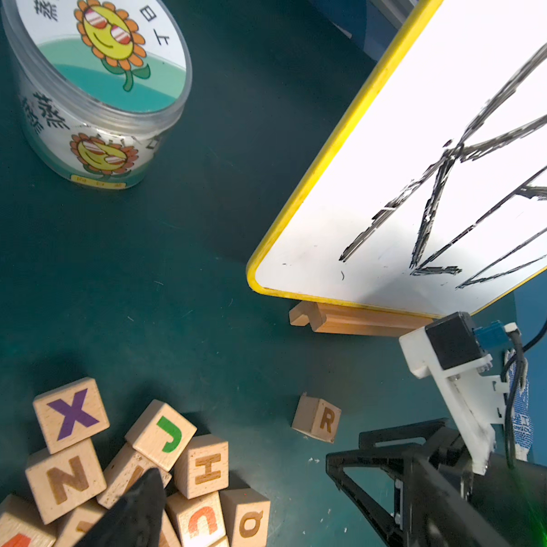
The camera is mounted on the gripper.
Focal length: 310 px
If this photo were printed as a transparency, would the round labelled jar appear on the left or right when viewed face-up?
left

Is a leftward sweep from the image centre the one that risks meeting the round labelled jar?
yes

